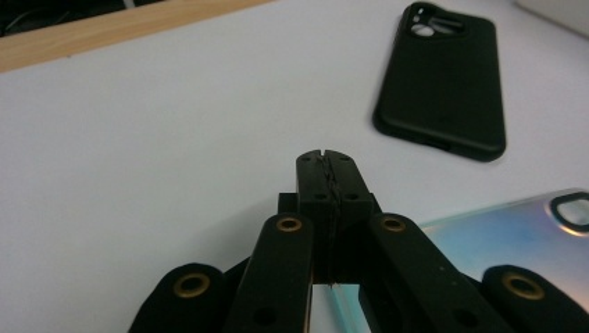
In this image, the depth of the surface at 267,35 is roughly 24.9 cm.
The camera's distance to the surface at 243,45 comes out to 23.8 cm.
The surface at 267,35 and the surface at 243,45 sit about 2.4 cm from each other.
The surface at 161,78 lies at roughly 21.0 cm from the camera.
Between the surface at 52,201 and the surface at 335,275, the one that lies farther from the camera is the surface at 52,201.
